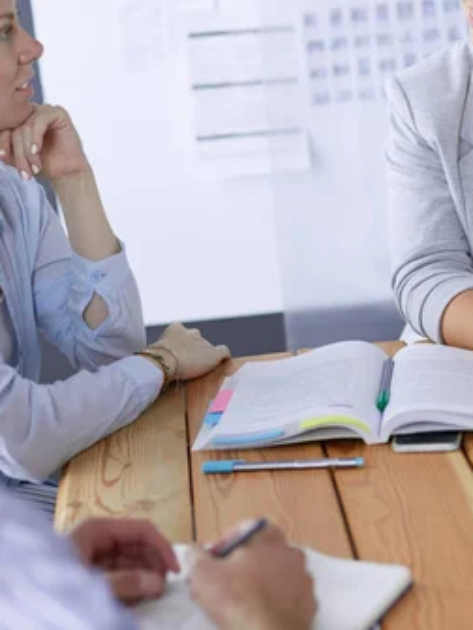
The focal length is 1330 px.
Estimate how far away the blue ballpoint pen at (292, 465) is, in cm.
157.2
